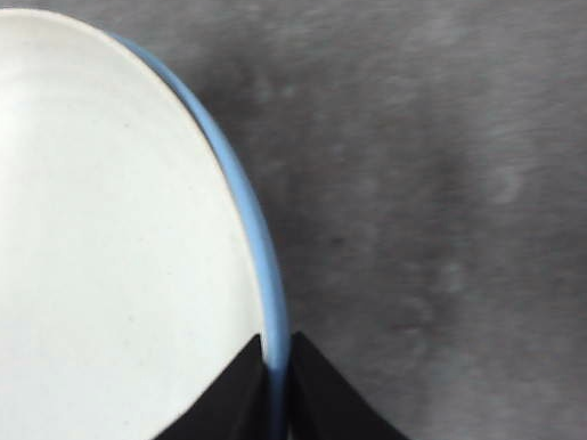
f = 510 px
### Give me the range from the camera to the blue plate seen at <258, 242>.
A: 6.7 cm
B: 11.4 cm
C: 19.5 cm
B

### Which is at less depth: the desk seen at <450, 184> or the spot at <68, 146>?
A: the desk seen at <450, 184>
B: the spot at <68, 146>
B

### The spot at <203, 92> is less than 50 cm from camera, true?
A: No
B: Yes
B

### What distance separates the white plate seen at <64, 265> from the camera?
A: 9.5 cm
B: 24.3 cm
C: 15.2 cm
C

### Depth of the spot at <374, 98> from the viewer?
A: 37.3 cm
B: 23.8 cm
B

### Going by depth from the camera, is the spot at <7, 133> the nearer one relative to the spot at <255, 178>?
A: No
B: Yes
B

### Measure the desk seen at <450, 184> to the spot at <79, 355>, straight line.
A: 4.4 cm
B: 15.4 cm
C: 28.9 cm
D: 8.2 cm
B

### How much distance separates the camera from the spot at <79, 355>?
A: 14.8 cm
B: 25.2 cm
A

